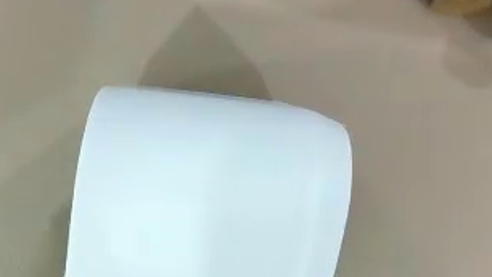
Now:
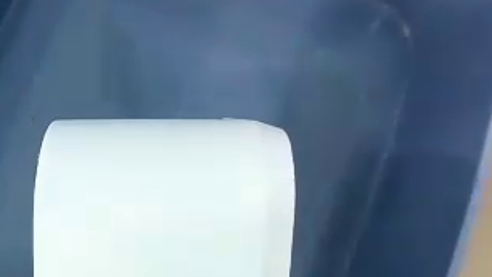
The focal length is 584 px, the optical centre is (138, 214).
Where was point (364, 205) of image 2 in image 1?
out of view
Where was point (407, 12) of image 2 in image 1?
out of view
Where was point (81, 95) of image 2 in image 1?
out of view
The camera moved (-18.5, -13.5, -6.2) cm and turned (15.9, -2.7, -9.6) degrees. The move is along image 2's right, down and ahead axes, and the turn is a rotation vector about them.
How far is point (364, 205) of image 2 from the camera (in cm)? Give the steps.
Same point in image 1: out of view, so can't triangulate
Estimated depth ~ 23.5 cm
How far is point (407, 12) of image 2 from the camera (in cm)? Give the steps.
Same point in image 1: out of view, so can't triangulate
Estimated depth ~ 23.0 cm
